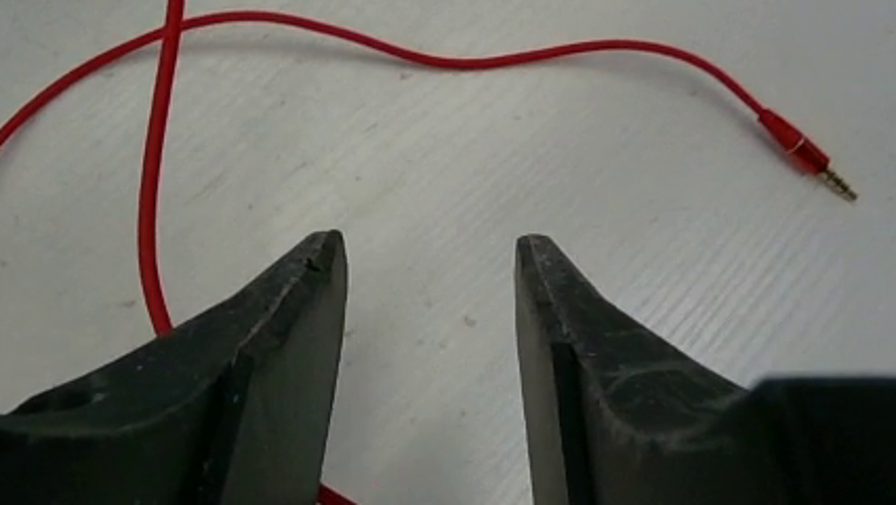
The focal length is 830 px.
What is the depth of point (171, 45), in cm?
23.4
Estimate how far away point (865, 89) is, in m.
0.254
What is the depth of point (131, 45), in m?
0.233
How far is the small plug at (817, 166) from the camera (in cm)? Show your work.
Actual size ≈ 3.8 cm
Opposite edges: (763, 112), (852, 201)
Size in pixels = √((852 − 763)² + (201 − 112)²) = 126 px
Distance = focal length × actual size ÷ size in pixels = 830 × 3.8 ÷ 126 = 25.0 cm
